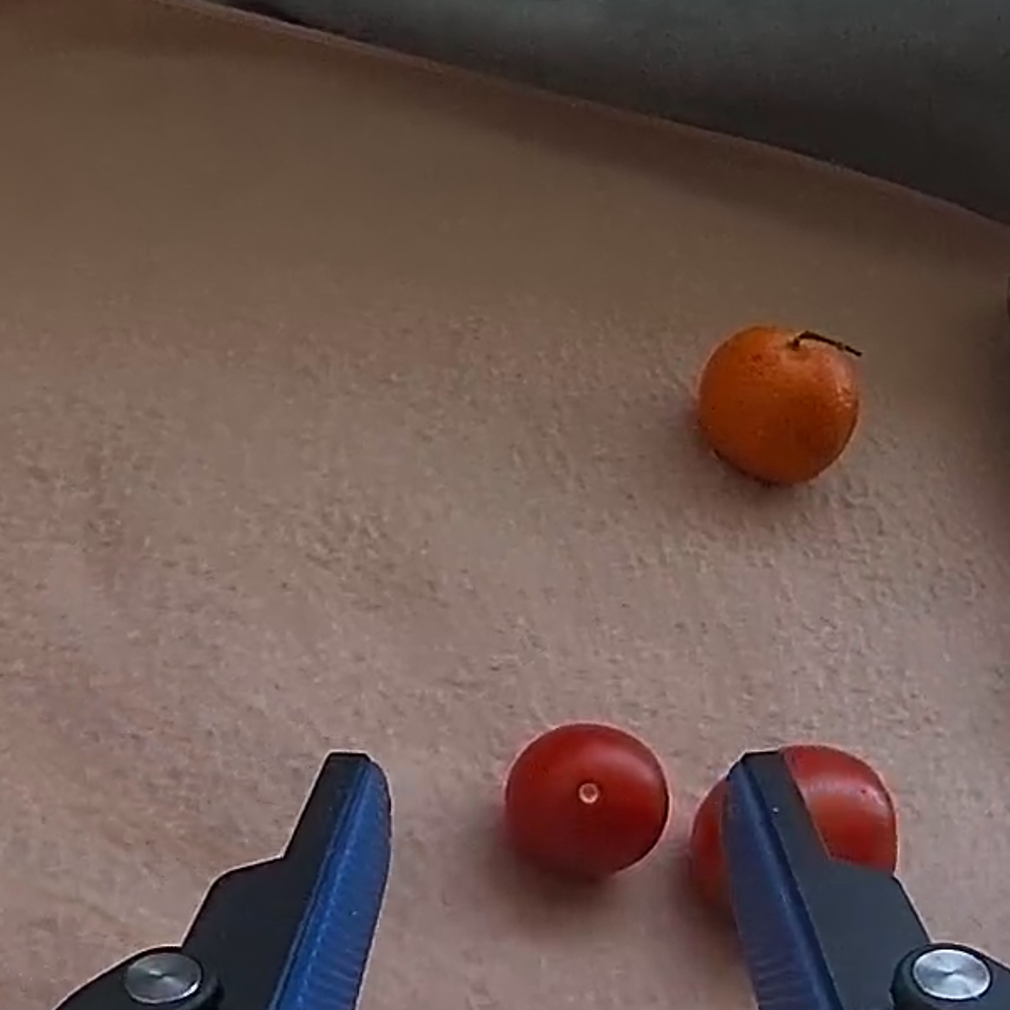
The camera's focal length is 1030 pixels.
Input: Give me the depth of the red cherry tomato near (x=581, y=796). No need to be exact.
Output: Its depth is about 15 cm.
